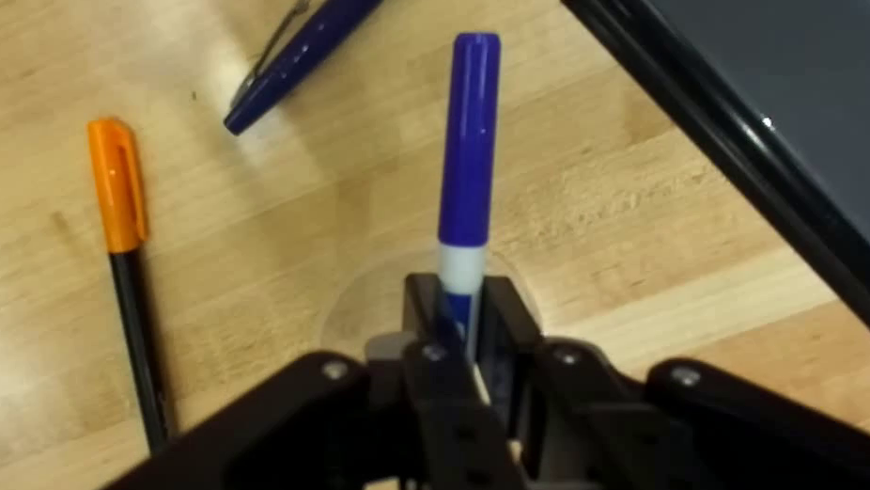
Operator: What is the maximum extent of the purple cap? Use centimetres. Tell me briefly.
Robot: Looks like 4.7 cm.
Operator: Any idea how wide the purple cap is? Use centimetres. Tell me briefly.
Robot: The purple cap: about 1.0 cm.
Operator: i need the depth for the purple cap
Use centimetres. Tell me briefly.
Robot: The depth is 15.7 cm.
